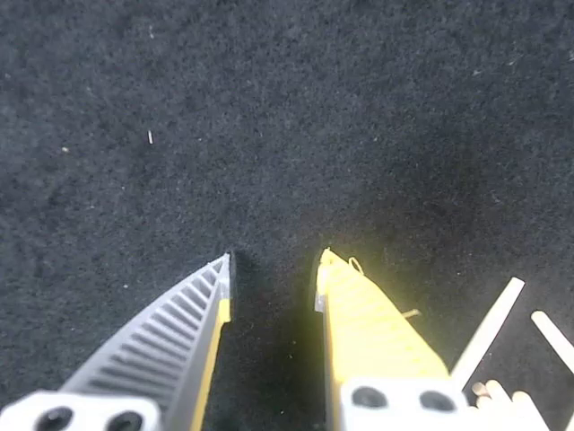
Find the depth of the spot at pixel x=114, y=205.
The spot at pixel x=114, y=205 sits 11.7 centimeters from the camera.

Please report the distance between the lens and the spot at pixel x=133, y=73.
The spot at pixel x=133, y=73 is at a depth of 11.2 centimeters.

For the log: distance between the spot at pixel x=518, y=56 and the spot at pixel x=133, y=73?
The distance from the spot at pixel x=518, y=56 to the spot at pixel x=133, y=73 is 11.6 centimeters.

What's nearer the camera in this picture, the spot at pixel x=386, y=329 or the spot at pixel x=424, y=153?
Between the spot at pixel x=386, y=329 and the spot at pixel x=424, y=153, the one closer to the camera is the spot at pixel x=386, y=329.

